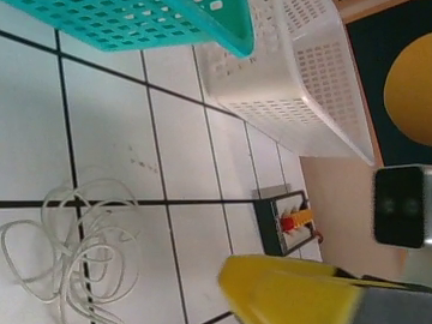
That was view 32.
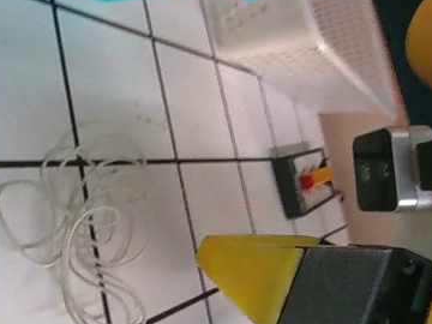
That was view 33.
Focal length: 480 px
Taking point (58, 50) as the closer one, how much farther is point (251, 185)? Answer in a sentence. Depth difference is 182 mm.
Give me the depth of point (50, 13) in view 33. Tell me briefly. 278 mm from the camera.
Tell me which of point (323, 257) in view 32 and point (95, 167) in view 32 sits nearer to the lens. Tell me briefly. Point (95, 167) in view 32, by the look of it.
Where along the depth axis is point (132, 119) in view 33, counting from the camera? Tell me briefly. 323 mm from the camera.
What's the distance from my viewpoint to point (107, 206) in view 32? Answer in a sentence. It's 313 mm away.
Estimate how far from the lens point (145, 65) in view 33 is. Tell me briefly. Roughly 353 mm.
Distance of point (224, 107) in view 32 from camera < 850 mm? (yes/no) Yes
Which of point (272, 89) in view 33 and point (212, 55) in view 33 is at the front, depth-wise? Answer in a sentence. The closer one is point (212, 55) in view 33.
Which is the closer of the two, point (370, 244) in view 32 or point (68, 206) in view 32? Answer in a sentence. Pretty sure it's point (68, 206) in view 32.
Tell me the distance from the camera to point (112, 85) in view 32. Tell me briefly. 350 mm from the camera.
